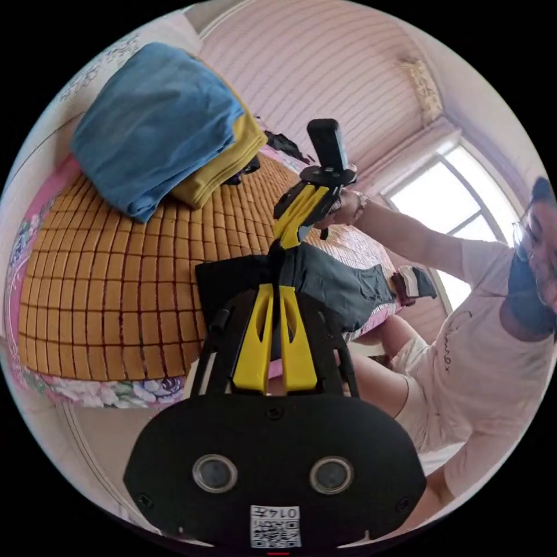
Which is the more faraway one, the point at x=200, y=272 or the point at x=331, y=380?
point at x=200, y=272
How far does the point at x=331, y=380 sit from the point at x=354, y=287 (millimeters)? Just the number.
590
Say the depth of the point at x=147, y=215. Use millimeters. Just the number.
223
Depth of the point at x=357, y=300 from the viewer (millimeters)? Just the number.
575
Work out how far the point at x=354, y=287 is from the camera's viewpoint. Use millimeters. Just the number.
588
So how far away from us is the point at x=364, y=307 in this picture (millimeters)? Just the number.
592
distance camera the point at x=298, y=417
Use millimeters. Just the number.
44
